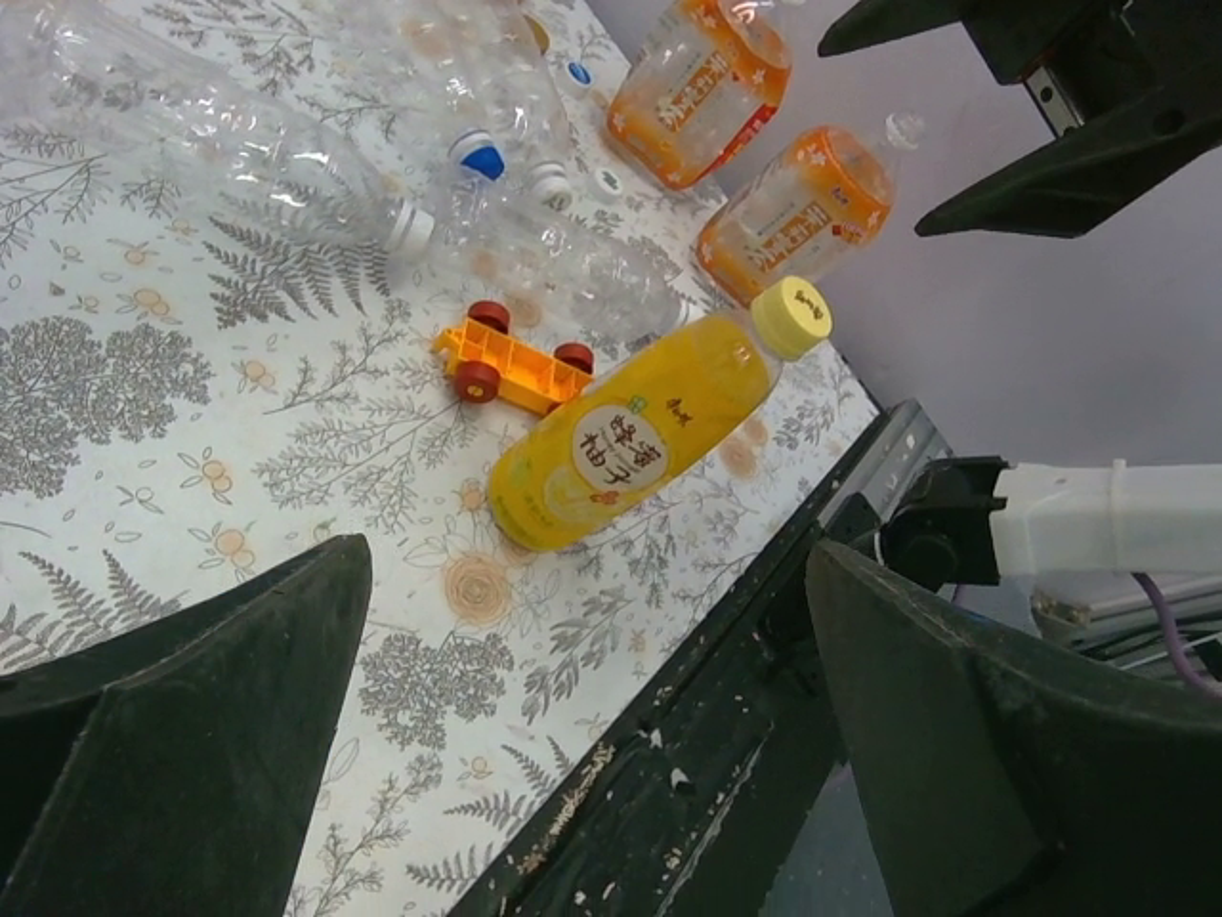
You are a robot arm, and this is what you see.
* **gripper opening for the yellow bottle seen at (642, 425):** 5.5 centimeters
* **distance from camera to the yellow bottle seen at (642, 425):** 34.2 centimeters
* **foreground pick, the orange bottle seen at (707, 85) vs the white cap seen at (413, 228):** The white cap
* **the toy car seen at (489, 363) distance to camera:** 46.5 centimeters
